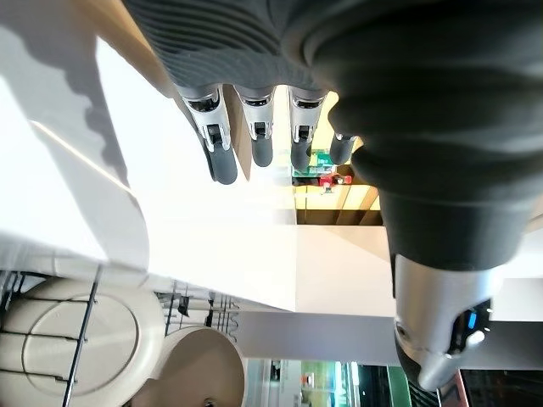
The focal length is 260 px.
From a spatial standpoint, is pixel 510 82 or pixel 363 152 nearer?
pixel 510 82

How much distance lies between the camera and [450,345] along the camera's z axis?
0.079m

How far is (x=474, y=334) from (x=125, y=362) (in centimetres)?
36.3

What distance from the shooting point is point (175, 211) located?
116 millimetres

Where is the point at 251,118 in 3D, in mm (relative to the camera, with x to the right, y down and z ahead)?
(-13, -50, 133)

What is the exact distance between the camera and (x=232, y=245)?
190mm

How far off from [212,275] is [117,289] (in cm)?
23.8

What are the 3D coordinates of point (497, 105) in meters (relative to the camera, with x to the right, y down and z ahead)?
(0.037, -0.019, 0.045)

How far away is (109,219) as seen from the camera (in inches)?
3.16

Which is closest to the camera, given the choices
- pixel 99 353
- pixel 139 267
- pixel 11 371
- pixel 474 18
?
pixel 474 18

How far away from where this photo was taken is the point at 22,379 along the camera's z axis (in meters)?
0.249

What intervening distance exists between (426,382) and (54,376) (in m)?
0.336

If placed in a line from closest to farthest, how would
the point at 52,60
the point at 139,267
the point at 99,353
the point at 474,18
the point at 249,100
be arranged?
the point at 474,18 → the point at 52,60 → the point at 139,267 → the point at 249,100 → the point at 99,353

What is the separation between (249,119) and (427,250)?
0.339 ft

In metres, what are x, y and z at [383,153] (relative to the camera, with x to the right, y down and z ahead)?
(0.024, -0.015, 0.060)

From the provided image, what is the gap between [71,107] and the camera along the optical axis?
0.069 metres

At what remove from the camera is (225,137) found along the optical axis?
0.128m

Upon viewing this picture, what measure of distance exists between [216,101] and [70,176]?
59mm

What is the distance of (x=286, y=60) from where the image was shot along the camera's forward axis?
7.4 centimetres

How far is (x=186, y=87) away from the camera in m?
0.091

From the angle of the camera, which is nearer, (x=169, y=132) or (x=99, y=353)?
(x=169, y=132)

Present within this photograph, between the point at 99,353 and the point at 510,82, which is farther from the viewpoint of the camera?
the point at 99,353

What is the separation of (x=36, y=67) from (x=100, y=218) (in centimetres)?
3.9
